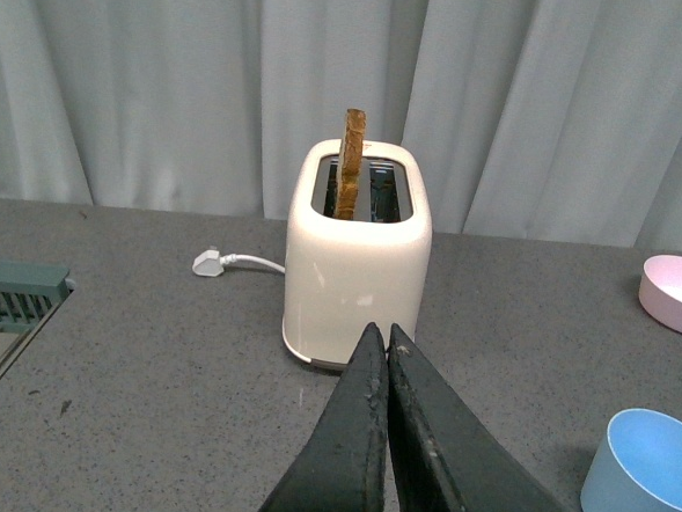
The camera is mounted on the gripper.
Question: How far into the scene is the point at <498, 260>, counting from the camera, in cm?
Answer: 65.1 cm.

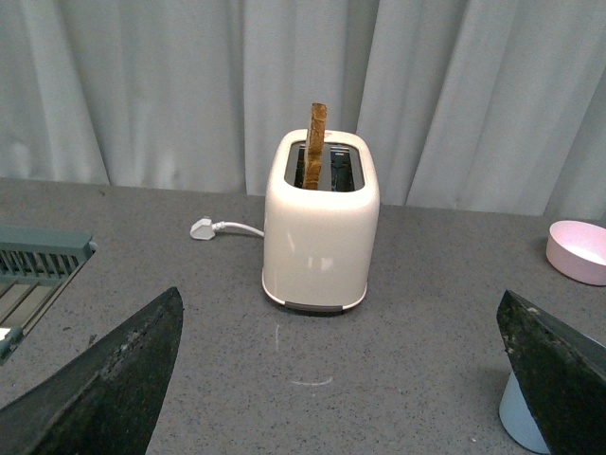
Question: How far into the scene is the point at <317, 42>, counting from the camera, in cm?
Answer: 56.1 cm.

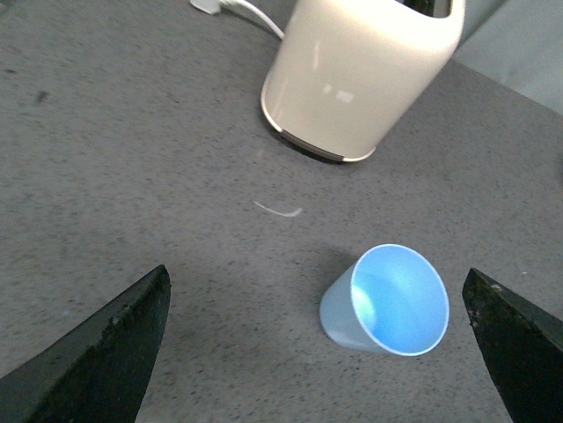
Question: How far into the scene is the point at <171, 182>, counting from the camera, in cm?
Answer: 31.3 cm.

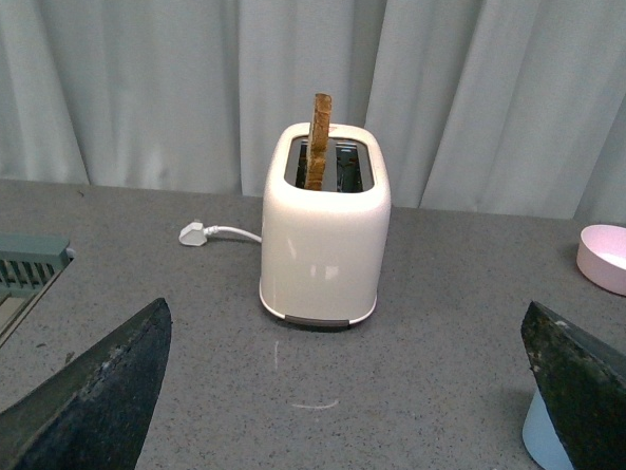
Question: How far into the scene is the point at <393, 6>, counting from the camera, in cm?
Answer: 54.0 cm.

